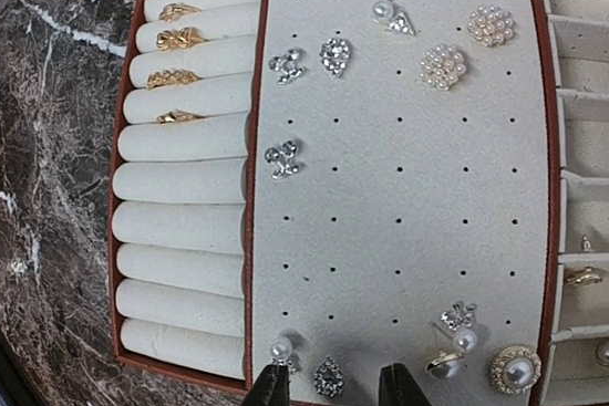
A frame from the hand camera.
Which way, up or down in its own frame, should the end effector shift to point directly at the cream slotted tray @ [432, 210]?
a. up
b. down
a
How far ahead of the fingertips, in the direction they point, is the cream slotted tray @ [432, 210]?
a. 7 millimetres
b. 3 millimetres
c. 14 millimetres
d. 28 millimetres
d
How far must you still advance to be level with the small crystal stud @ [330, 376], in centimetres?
0.8 centimetres
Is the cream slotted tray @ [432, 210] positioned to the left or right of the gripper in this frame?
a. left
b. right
b
